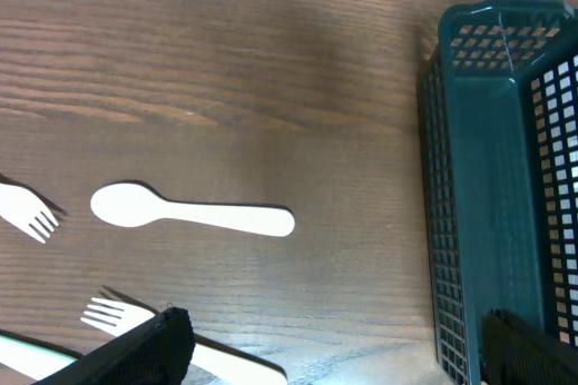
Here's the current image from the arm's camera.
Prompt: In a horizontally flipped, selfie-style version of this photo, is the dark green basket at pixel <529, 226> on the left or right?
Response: Left

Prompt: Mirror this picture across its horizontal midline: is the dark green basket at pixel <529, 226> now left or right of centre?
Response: Right

